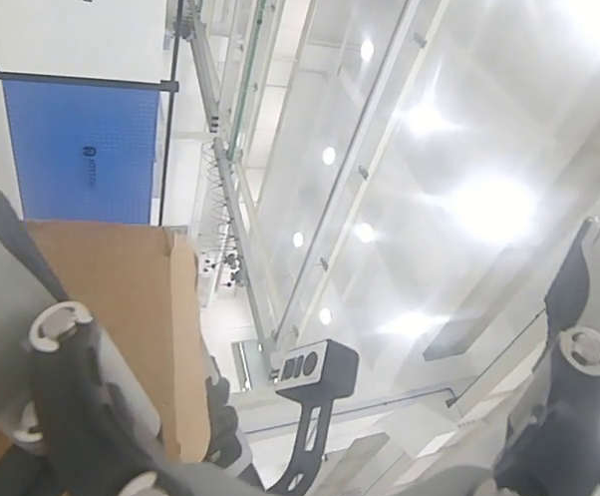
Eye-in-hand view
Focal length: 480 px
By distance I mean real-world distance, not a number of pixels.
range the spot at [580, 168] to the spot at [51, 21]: 4.34 m
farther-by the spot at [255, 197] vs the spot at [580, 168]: 3.26 m
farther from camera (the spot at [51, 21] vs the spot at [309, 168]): the spot at [309, 168]
